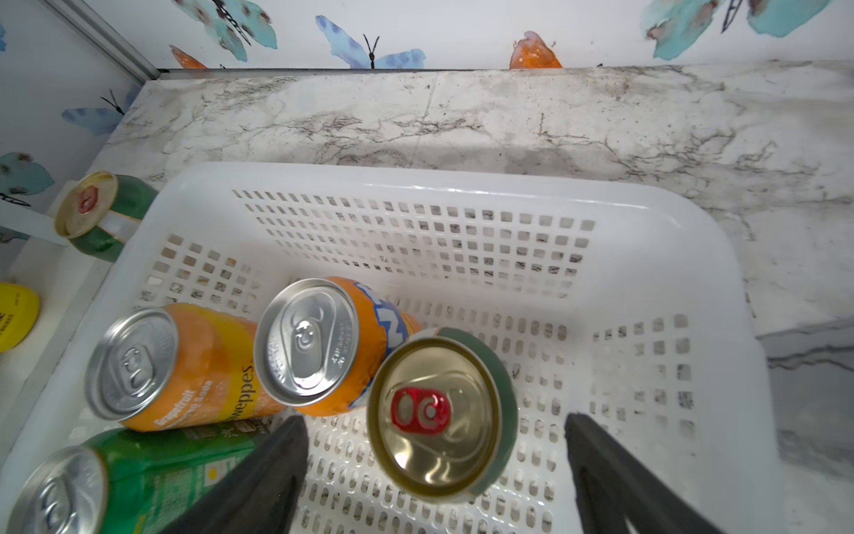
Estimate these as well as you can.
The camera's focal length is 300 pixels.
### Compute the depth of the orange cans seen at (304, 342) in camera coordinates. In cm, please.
about 13.6 cm

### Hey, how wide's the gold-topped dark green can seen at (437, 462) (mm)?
about 60 mm

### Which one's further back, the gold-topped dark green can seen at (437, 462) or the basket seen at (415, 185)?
the basket

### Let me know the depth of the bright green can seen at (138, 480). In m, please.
about 0.143 m

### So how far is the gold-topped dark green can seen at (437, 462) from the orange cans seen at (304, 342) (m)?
about 0.074 m

